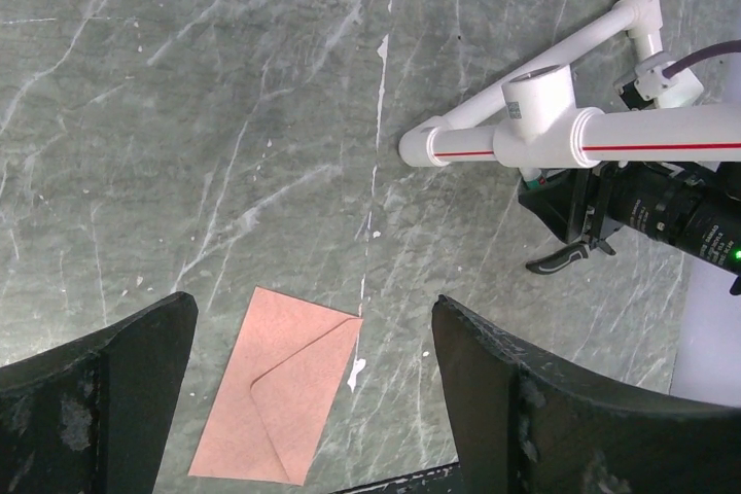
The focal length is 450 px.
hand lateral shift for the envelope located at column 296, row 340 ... left 2.4 cm
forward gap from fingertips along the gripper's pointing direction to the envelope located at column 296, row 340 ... 10.3 cm
